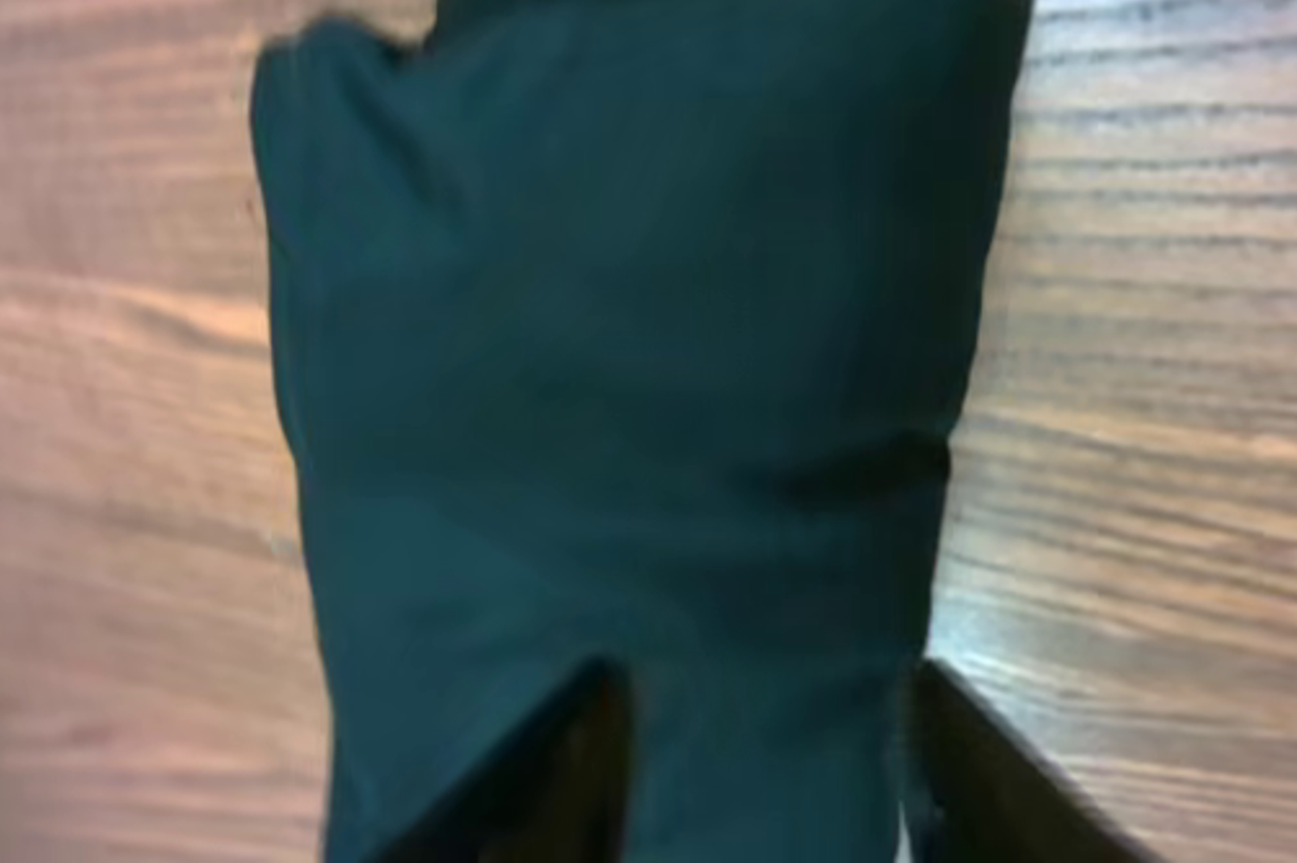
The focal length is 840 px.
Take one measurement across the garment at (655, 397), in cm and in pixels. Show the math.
Real span ≈ 17.5 cm
Edges: (277, 397), (962, 397)
Apparent span = 962 - 277 = 685 px
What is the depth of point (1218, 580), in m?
0.19
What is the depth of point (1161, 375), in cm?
18.3
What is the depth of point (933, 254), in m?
0.17
